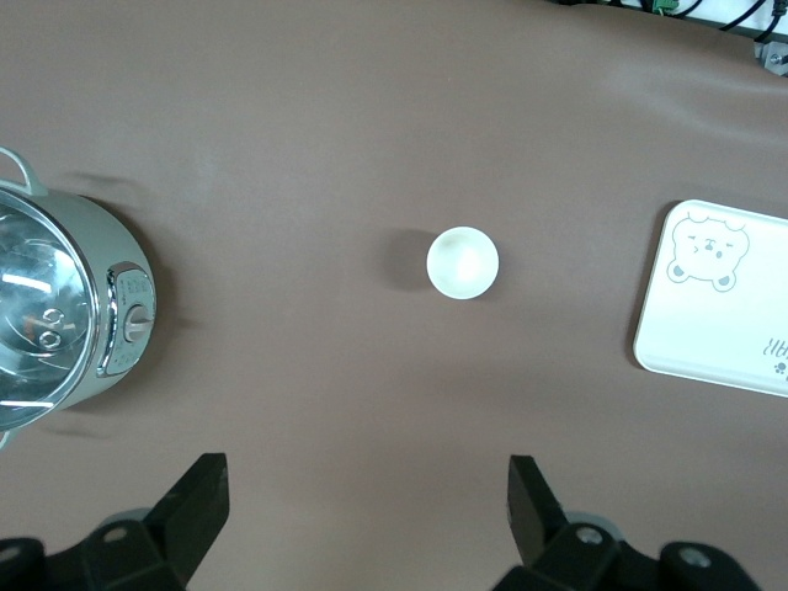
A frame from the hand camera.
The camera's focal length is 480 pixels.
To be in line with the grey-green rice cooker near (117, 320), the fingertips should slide 11 inches left.
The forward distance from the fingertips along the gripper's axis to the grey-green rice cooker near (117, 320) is 12 inches.
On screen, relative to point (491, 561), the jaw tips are higher.
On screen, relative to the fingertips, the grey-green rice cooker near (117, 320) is higher.
